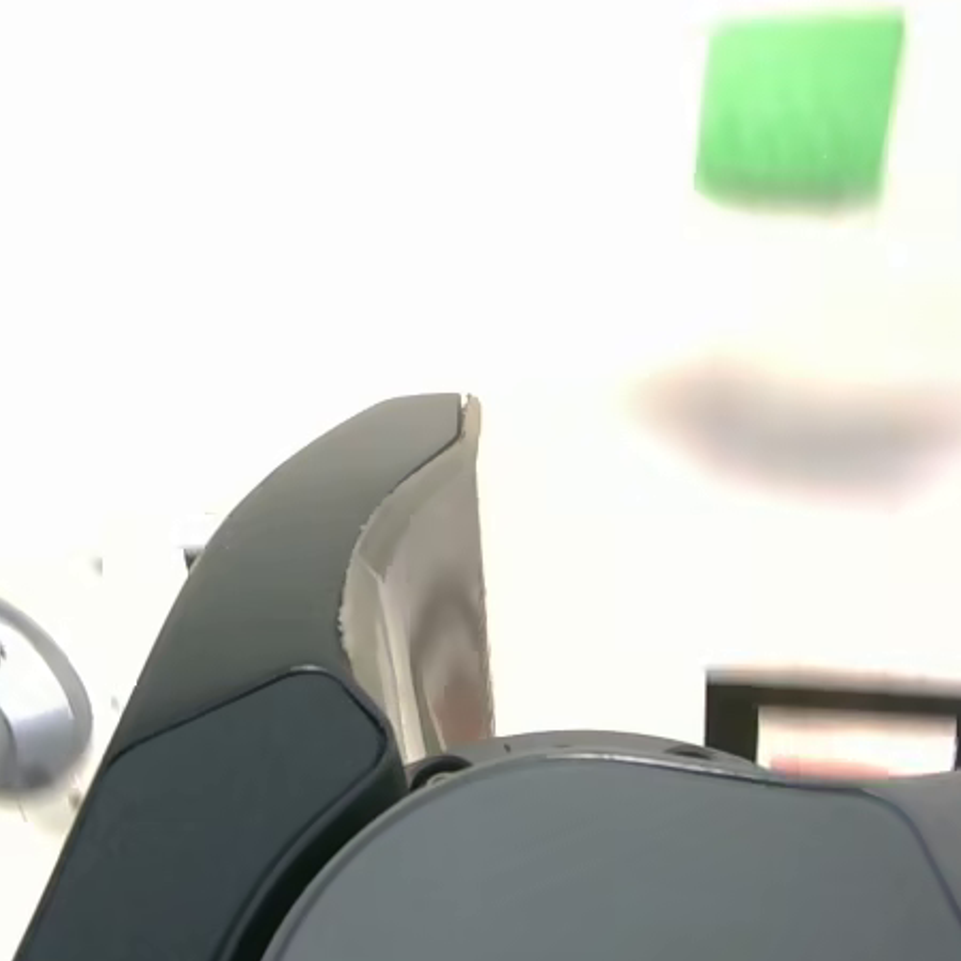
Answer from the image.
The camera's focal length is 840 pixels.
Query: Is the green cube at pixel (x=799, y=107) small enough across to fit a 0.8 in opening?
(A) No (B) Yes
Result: (A)
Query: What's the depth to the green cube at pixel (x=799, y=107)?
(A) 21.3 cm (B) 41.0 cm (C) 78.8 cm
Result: (A)
